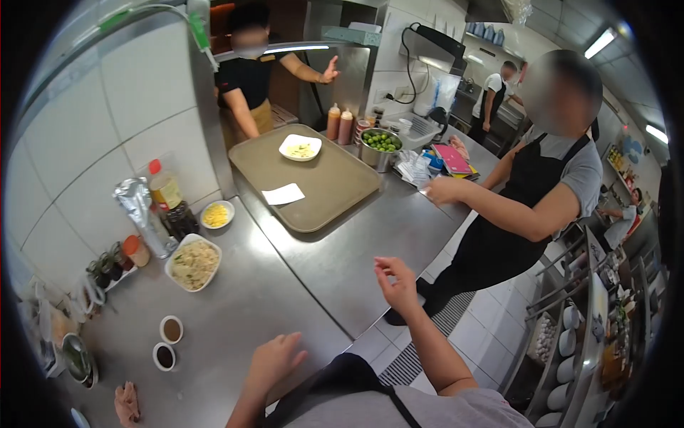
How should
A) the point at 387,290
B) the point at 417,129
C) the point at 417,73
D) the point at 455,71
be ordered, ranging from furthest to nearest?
the point at 417,129 → the point at 417,73 → the point at 455,71 → the point at 387,290

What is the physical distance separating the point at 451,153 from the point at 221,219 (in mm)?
1078

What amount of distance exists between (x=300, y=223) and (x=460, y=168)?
814 millimetres

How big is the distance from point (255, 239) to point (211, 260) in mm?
153

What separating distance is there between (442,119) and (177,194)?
1305mm

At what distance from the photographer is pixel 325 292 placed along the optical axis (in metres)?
0.531

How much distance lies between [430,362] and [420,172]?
69.4 cm

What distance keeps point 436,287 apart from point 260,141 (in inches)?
47.50

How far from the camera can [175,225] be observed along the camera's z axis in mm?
534

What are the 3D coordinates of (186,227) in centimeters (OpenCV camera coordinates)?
(-48.3, 3.8, 55.2)

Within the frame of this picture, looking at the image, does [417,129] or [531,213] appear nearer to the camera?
[531,213]

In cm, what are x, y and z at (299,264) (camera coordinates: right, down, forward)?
(-11.5, 13.3, 56.8)

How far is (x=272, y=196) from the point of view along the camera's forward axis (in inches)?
26.78

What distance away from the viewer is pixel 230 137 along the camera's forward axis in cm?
113.8

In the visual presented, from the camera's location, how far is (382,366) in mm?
1124

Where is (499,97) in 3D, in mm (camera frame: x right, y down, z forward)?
(2038, -1523, 1993)

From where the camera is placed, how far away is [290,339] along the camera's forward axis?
1.144 ft

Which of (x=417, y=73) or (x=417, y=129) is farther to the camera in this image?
(x=417, y=129)

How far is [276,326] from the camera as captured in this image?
48.1cm

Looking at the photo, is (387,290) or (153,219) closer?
(387,290)

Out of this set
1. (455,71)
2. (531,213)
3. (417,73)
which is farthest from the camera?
(417,73)

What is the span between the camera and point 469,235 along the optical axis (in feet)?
3.192

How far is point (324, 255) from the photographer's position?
1.965ft
